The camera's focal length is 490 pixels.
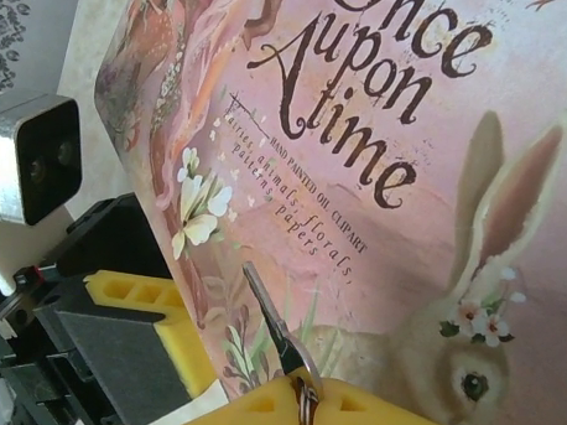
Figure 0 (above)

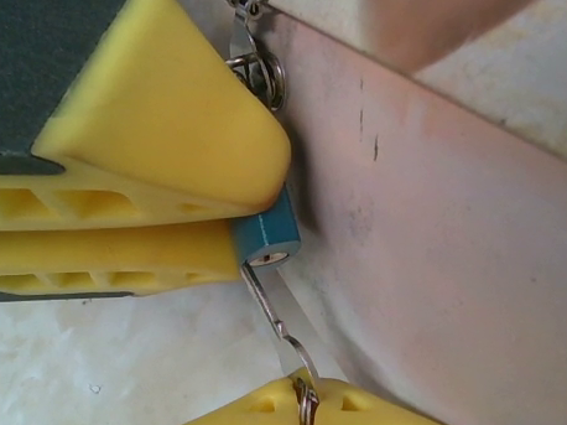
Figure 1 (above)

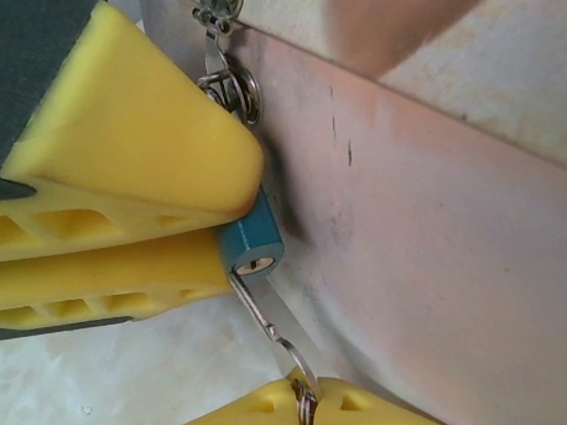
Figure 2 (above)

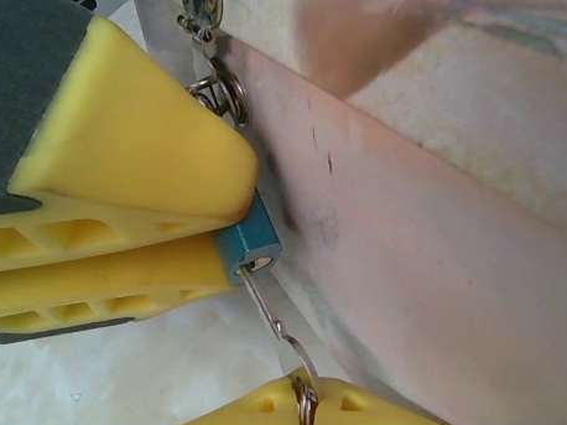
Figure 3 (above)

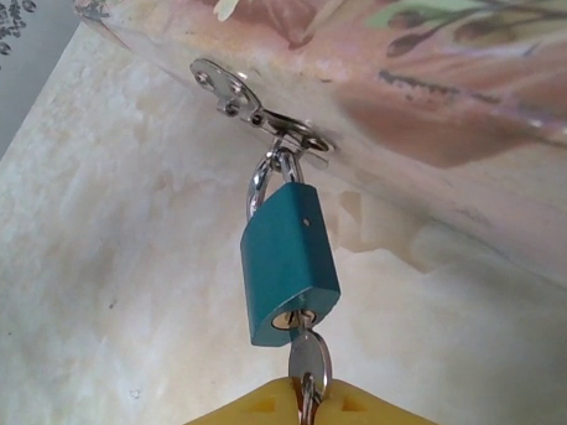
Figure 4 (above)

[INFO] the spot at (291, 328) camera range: 0.090 m
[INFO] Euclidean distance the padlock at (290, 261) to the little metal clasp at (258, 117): 0.034 m
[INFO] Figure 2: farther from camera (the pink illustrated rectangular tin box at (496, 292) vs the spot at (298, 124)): the spot at (298, 124)
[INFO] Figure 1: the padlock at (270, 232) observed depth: 0.092 m
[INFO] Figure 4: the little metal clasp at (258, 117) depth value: 0.103 m
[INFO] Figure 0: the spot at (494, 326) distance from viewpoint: 0.078 m
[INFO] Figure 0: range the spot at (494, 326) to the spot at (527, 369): 0.008 m
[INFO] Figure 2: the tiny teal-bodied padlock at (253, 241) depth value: 0.090 m
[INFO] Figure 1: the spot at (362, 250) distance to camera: 0.081 m
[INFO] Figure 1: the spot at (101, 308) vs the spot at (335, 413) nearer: the spot at (335, 413)
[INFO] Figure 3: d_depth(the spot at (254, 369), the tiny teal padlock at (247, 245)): 0.100 m
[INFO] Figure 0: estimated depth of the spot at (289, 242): 0.120 m
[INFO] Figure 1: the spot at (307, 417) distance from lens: 0.075 m
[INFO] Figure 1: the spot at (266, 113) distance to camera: 0.090 m
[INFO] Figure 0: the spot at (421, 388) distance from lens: 0.086 m
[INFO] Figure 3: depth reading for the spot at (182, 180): 0.085 m
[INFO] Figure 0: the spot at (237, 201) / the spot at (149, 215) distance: 0.051 m
